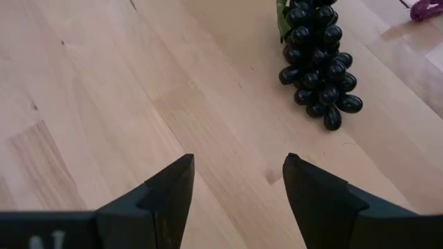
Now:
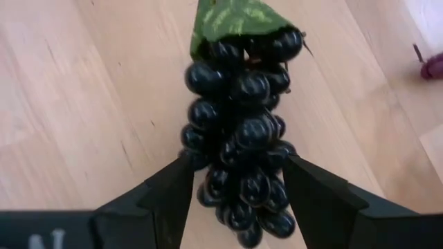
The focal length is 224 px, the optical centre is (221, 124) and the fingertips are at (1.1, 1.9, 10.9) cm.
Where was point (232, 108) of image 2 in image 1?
[315, 24]
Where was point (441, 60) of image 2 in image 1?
[420, 3]
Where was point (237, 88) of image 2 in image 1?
[318, 15]
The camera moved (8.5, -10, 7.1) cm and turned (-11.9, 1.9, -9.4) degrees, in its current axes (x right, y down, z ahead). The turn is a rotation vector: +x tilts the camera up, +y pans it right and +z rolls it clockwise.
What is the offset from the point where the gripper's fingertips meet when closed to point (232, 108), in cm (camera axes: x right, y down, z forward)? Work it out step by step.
Match in image 1: (315, 24)
Lens distortion: small
Corrected for the turn = (315, 24) rotated by (11.9, -1.9, 9.4) degrees = (337, -17)
Parallax in y = -17 - 108 = -125 px
Pixels from centre = -17 - 124 = -141 px
Depth = (focal length * move down - pixels from centre * move ahead) / parallax = (224 * (-10) - (-141) * 7.1) / (-125) = (-2240 - (-1001.1)) / (-125) = -1238.9 / (-125) = 9.9 cm
Right of the camera = (x - centre x) * depth / focal length = (232 - 221) * 9.9 / 224 = 0.5 cm
Down from the camera = (y - centre y) * depth / focal length = (108 - 124) * 9.9 / 224 = -0.7 cm
Offset = (right, down, depth) - fingertips = (0.5, -0.7, 9.9) - (1.1, 1.9, 10.9) = (-0.6, -2.6, -1.0) cm
If I closed now, would that point be between the fingertips? no
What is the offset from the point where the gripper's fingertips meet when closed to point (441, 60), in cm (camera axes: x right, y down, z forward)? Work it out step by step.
Match in image 1: (420, 3)
Lens distortion: small
Corrected for the turn = (420, 3) rotated by (11.9, -1.9, 9.4) degrees = (454, -20)
Parallax in y = -20 - 60 = -80 px
Pixels from centre = -20 - 124 = -144 px
Depth = (focal length * move down - pixels from centre * move ahead) / parallax = (224 * (-10) - (-144) * 7.1) / (-80) = (-2240 - (-1022.4)) / (-80) = -1217.6 / (-80) = 15.2 cm
Right of the camera ≈ 15.1 cm
Down from the camera ≈ -4.4 cm
Offset = (right, down, depth) - fingertips = (15.1, -4.4, 15.2) - (1.1, 1.9, 10.9) = (14.0, -6.3, 4.3) cm
If I closed now, would that point be between the fingertips? no
